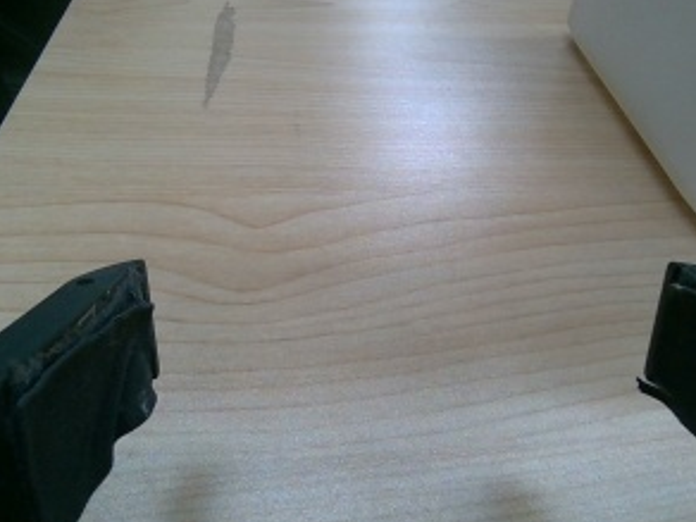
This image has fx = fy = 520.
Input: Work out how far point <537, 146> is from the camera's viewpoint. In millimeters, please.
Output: Roughly 210 mm.
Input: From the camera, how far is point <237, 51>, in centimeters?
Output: Roughly 23.8 cm.
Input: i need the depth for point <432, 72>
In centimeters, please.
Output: Roughly 24.3 cm.
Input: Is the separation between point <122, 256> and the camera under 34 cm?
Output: Yes.
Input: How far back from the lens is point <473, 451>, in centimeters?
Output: Roughly 12.2 cm.
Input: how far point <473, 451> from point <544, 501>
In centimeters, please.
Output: Roughly 1.9 cm.
